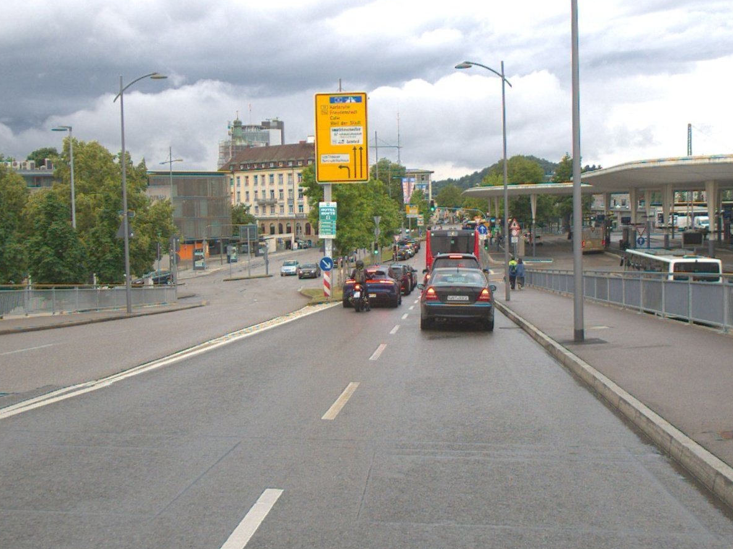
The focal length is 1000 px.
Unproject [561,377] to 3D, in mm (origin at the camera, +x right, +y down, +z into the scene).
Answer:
(2617, 1313, 13397)

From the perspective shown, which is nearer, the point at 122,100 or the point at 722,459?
the point at 722,459

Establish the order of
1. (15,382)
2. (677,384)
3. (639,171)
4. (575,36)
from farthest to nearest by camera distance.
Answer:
(639,171)
(575,36)
(15,382)
(677,384)

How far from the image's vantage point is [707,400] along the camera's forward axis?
9821 mm

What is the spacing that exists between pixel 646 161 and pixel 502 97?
59.5 ft

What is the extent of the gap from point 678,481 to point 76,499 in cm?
411

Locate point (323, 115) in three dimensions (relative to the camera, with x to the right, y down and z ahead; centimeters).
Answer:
(-187, -658, 4305)

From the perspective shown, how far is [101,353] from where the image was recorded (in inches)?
682

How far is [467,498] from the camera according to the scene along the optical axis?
6.43m

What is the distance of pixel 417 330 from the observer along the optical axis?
22289 mm

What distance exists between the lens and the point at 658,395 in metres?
10.4

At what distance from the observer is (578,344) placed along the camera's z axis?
55.1ft

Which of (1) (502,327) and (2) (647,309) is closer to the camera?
(1) (502,327)

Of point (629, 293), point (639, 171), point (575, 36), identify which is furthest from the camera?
point (639, 171)

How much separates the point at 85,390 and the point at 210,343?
7330mm

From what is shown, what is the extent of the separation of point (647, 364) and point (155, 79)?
1094 inches

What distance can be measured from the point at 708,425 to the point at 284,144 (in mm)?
35411

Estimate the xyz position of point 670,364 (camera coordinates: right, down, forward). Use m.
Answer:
(3.92, 1.11, 12.93)

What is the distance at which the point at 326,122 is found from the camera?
4306 centimetres

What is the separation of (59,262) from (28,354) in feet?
68.9

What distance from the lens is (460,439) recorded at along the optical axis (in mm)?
8727

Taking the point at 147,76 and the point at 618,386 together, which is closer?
the point at 618,386

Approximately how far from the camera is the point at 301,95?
42952 mm
